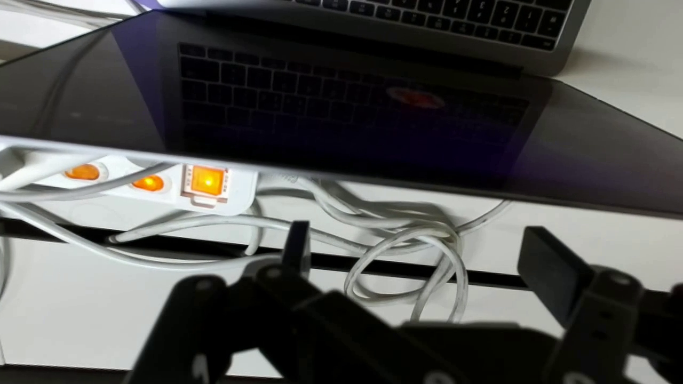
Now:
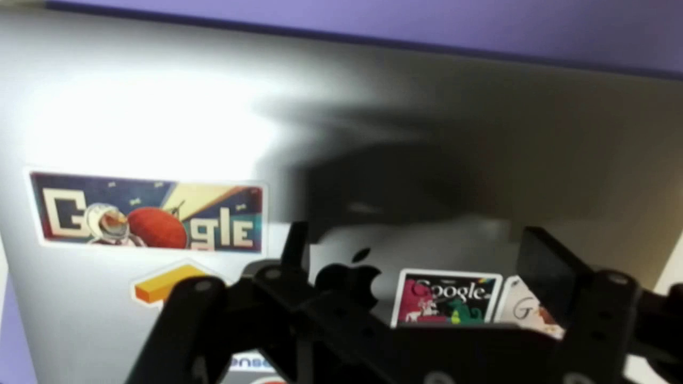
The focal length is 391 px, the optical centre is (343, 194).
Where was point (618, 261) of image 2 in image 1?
out of view
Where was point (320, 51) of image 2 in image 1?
out of view
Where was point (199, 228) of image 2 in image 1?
out of view
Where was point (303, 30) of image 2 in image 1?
out of view
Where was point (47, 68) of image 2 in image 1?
out of view
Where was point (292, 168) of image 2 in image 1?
out of view
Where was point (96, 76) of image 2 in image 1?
out of view
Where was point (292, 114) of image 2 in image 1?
out of view
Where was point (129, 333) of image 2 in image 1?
out of view
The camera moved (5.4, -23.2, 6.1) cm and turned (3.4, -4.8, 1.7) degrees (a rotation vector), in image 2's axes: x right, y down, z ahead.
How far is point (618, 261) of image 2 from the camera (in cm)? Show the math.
Match in image 1: out of view, so can't triangulate
Depth by eye ≈ 19.2 cm
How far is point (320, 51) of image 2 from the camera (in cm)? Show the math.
Match in image 1: out of view, so can't triangulate
Depth by eye ≈ 15.0 cm
